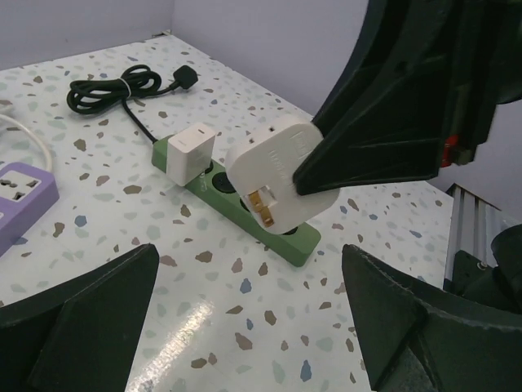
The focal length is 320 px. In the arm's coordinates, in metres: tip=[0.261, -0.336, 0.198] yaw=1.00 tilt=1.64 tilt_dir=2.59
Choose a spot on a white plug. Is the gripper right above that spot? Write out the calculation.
White plug: at (262, 162)
Where the gripper would land: (197, 376)
Offset right in the image ≈ 0.002 m
Offset up in the image ≈ 0.048 m
Image right, in the arm's axes = (cos(yaw), sin(yaw)) = (cos(1.00), sin(1.00)) = (0.540, 0.841)
Image up, in the arm's axes = (-sin(yaw), cos(yaw)) = (-0.841, 0.540)
Move = offset right × image right + offset up × image up = 0.002 × (0.540, 0.841) + 0.048 × (-0.841, 0.540) = (-0.039, 0.028) m
Target = tip + move = (0.261, -0.336) + (-0.039, 0.028) = (0.222, -0.308) m
Distance to move = √((-0.039)² + 0.028²) = 0.048 m
Lined up (within 0.02 m)? 0.048 ≥ 0.02, so no
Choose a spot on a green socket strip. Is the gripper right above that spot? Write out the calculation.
Green socket strip: at (296, 247)
Where the gripper would land: (197, 376)
Offset right in the image ≈ 0.091 m
Offset up in the image ≈ 0.137 m
Image right, in the arm's axes = (cos(yaw), sin(yaw)) = (cos(1.00), sin(1.00)) = (0.540, 0.841)
Image up, in the arm's axes = (-sin(yaw), cos(yaw)) = (-0.841, 0.540)
Move = offset right × image right + offset up × image up = 0.091 × (0.540, 0.841) + 0.137 × (-0.841, 0.540) = (-0.066, 0.151) m
Target = tip + move = (0.261, -0.336) + (-0.066, 0.151) = (0.195, -0.185) m
Distance to move = √((-0.066)² + 0.151²) = 0.165 m
Lined up (within 0.02 m)? 0.165 ≥ 0.02, so no
